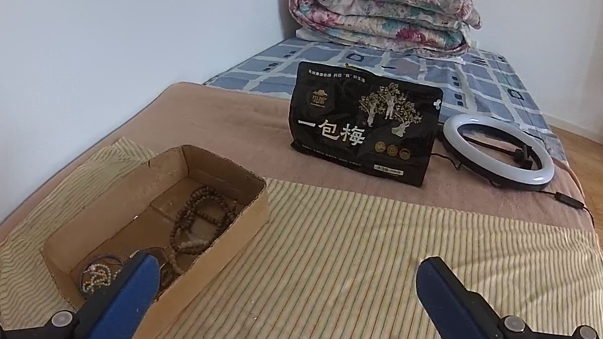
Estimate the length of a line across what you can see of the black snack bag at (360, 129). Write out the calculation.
Actual size ≈ 15.0 cm
Edge pixels: (351, 168), (374, 73)
Apparent size = sqrt((374 - 351)^2 + (168 - 73)^2) = 98 px
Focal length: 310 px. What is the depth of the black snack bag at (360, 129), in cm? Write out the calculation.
Distance = focal length * actual size / apparent size = 310 * 15.0 / 98 = 47.4 cm
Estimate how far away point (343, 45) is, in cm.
114.0
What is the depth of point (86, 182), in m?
0.458
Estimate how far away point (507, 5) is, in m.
1.090
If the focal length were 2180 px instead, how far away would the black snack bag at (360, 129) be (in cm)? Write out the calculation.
Distance = focal length * actual size / apparent size = 2180 * 15.0 / 98 = 333.7 cm
